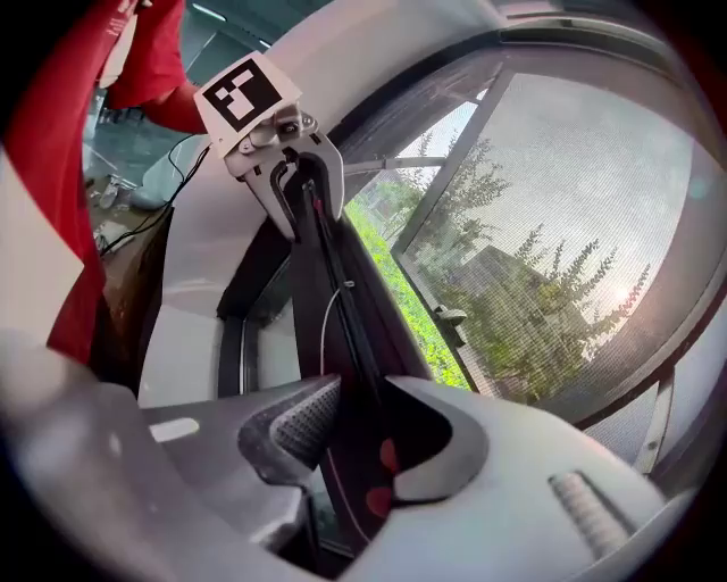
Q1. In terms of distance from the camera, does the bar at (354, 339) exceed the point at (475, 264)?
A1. no

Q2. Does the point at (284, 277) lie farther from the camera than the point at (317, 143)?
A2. yes

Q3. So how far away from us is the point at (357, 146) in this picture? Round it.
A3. 33 cm

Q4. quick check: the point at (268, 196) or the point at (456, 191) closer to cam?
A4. the point at (268, 196)

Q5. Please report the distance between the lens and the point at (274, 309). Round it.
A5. 68 cm

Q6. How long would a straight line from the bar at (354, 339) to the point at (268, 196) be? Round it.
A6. 17 cm

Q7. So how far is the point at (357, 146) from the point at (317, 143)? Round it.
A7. 26 cm

